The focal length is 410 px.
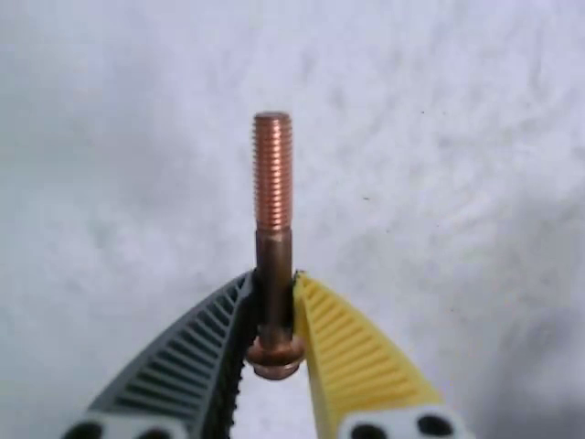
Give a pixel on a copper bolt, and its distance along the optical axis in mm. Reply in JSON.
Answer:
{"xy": [271, 174], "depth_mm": 105}

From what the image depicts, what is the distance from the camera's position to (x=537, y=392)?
9.11 inches

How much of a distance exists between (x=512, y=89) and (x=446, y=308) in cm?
10.7

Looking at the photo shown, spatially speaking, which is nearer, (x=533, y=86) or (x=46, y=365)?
(x=533, y=86)

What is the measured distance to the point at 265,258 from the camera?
115 millimetres

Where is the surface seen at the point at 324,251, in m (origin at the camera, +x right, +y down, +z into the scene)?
(0.015, 0.015, 0.197)

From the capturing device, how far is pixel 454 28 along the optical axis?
0.155 metres

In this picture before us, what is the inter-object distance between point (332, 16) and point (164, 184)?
98mm

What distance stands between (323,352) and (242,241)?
106 mm

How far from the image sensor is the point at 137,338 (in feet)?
0.723

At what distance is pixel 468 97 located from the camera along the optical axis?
0.542 ft

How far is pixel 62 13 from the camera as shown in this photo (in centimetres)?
15.5

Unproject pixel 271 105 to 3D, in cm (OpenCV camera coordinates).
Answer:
(-0.9, -4.7, 16.8)

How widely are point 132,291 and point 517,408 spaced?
223mm

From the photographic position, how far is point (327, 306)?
4.39 inches

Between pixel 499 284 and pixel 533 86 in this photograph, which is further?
pixel 499 284

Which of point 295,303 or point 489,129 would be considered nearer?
point 295,303

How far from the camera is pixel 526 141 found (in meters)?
0.173
